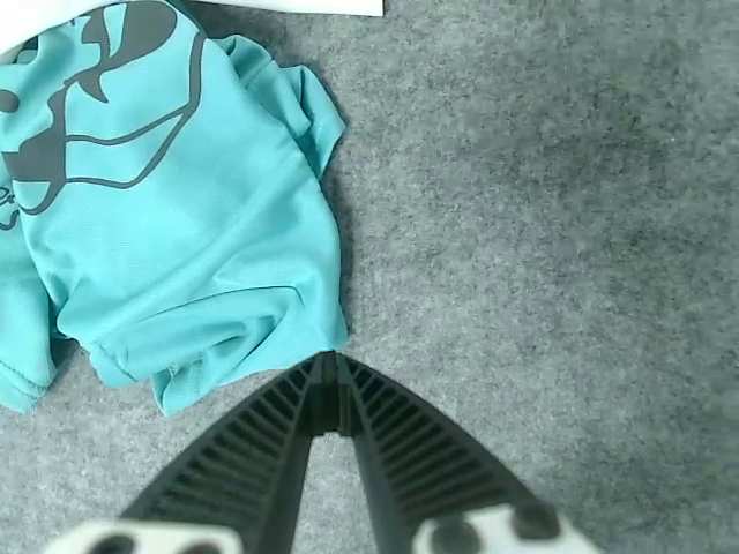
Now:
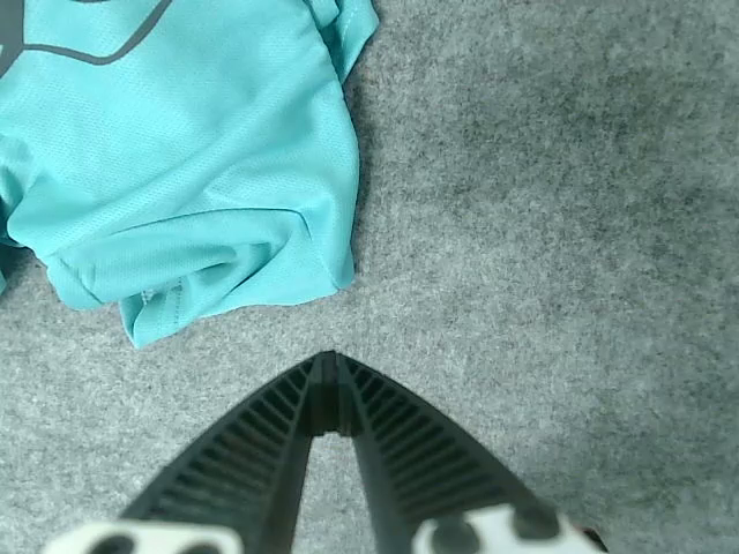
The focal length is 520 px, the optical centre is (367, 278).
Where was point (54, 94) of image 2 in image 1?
[90, 213]
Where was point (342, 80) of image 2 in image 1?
[319, 176]
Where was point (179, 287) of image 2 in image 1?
[199, 361]
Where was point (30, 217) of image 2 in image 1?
[75, 313]
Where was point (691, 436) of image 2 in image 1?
[678, 459]
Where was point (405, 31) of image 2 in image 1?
[368, 131]
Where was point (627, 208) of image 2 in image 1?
[580, 254]
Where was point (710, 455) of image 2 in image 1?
[701, 476]
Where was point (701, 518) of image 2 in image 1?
[704, 540]
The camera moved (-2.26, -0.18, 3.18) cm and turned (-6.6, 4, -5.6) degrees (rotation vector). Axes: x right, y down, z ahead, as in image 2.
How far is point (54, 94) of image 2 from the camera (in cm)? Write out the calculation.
Same point in image 1: (90, 213)
Lens distortion: small
Without the rotation = (90, 213) rotated by (6.6, -4, 5.6) degrees = (45, 116)
Shift in y = 116 - 94 = 22 px
Pixels from centre = 116 - 278 = -162 px
Depth = (focal length × move down - pixels from centre × move ahead) / shift = (520 × (-0.18) - (-162) × 3.18) / 22 = (-93.6 - (-515.16)) / 22 = 421.56 / 22 = 19.2 cm
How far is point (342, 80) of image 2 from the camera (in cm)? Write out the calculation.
Same point in image 1: (319, 176)
Lens distortion: small
Without the rotation = (319, 176) rotated by (6.6, -4, 5.6) degrees = (294, 105)
Shift in x = 294 - 342 = -48 px
Pixels from centre = 294 - 367 = -73 px
Depth = (focal length × move right - pixels from centre × move ahead) / shift = (520 × (-2.26) - (-73) × 3.18) / (-48) = (-1175.2 - (-232.14)) / (-48) = -943.06 / (-48) = 19.6 cm
